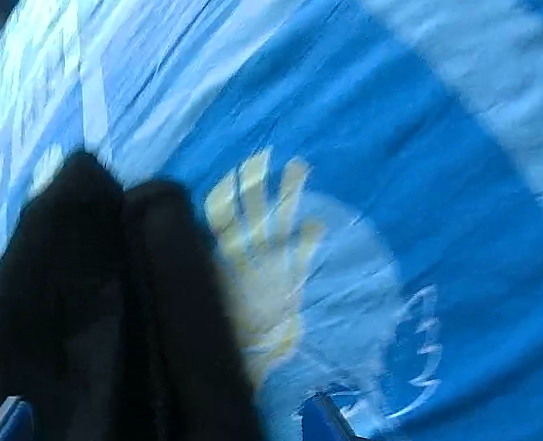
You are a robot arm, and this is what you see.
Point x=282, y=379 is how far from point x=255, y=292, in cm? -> 3.6 cm
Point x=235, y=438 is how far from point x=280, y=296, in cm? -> 5.4 cm
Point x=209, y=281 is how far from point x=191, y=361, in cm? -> 3.6 cm
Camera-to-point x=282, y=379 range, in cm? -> 14.8 cm
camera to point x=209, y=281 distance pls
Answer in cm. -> 17.5 cm
